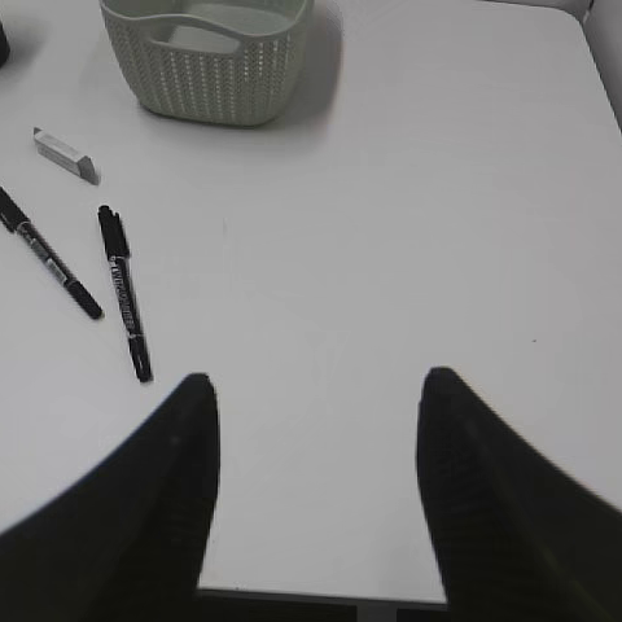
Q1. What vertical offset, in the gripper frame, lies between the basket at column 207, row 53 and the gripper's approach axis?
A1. Up by 3.8 cm.

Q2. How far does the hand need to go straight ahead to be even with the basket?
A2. 37.3 cm.

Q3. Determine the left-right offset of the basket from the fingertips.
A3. Left by 7.3 cm.

